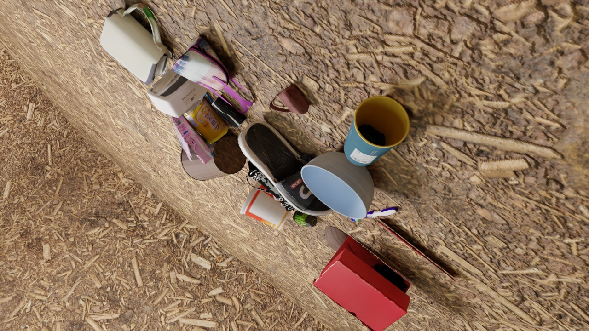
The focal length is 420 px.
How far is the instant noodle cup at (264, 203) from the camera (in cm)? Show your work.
Edges: (247, 196), (287, 217)
Actual size ≈ 12.8 cm
Size in pixels = √((287 - 247)² + (217 - 196)²) = 45 px
Depth = focal length × actual size / size in pixels = 420 × 12.8 / 45 = 119.5 cm
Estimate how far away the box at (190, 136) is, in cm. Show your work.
Edges: (173, 117), (206, 163)
Actual size ≈ 14.5 cm
Size in pixels = √((206 - 173)² + (163 - 117)²) = 57 px
Depth = focal length × actual size / size in pixels = 420 × 14.5 / 57 = 106.8 cm
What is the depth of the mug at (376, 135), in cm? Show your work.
Edges: (371, 96), (371, 164)
Actual size ≈ 10.2 cm
Size in pixels = 164 - 96 = 68 px
Depth = focal length × actual size / size in pixels = 420 × 10.2 / 68 = 63.0 cm
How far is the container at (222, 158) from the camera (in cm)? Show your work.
Edges: (184, 169), (241, 150)
Actual size ≈ 16.6 cm
Size in pixels = √((241 - 184)² + (169 - 150)²) = 60 px
Depth = focal length × actual size / size in pixels = 420 × 16.6 / 60 = 116.2 cm
